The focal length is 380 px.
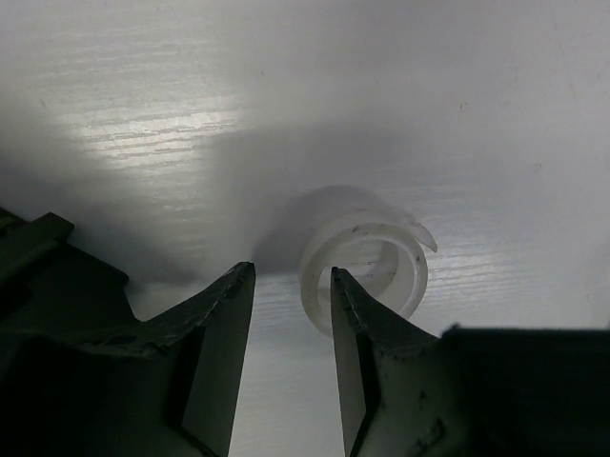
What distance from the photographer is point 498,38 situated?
0.14 metres

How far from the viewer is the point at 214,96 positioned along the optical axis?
0.14 meters

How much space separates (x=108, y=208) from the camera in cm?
14.4

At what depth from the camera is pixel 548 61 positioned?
14.1 centimetres

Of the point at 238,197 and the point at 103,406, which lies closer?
the point at 103,406

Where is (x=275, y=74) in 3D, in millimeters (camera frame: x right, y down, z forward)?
(-10, -57, 135)

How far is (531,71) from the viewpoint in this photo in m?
0.14

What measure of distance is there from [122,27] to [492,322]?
196 mm

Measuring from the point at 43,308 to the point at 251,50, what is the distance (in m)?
0.11

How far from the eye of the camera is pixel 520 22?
13.6cm

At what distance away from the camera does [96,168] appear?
0.14 metres

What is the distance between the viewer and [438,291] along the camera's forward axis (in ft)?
0.56

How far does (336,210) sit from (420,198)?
35 mm

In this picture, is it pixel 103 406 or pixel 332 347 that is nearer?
pixel 103 406

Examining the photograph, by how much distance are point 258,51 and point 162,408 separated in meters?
0.12

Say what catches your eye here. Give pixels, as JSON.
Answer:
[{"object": "clear tape roll", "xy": [367, 271]}]

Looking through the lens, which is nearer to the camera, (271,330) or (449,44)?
(449,44)

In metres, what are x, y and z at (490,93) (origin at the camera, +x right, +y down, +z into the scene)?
(0.072, -0.054, 0.144)
